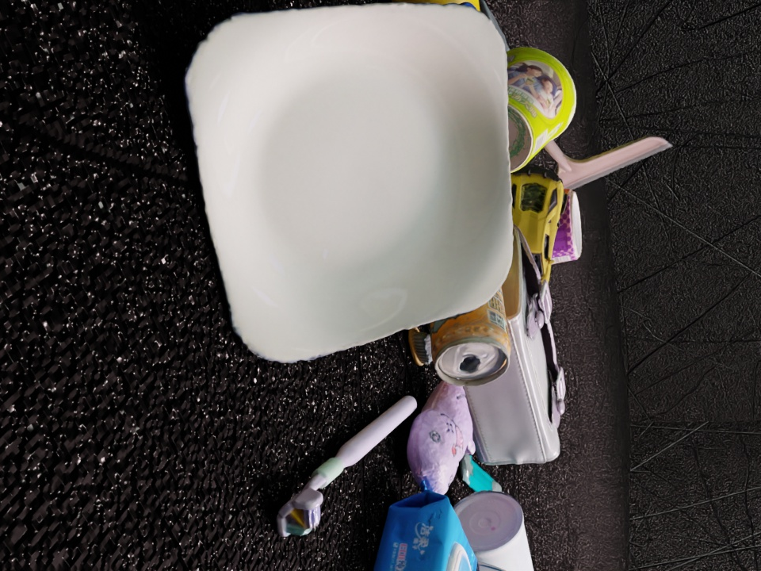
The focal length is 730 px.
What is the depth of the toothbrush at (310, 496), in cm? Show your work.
Edges: (408, 395), (281, 536)
Physical span across the line of sight ≈ 11.6 cm
Span in pixels = √((408 − 281)² + (536 − 395)²) = 190 px
Depth = focal length × physical span ÷ span in pixels = 730 × 11.6 ÷ 190 = 44.6 cm
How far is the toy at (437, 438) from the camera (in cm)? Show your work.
Edges: (465, 392), (412, 474)
Physical span across the line of sight ≈ 7.5 cm
Span in pixels = √((465 − 412)² + (474 − 392)²) = 98 px
Depth = focal length × physical span ÷ span in pixels = 730 × 7.5 ÷ 98 = 55.9 cm
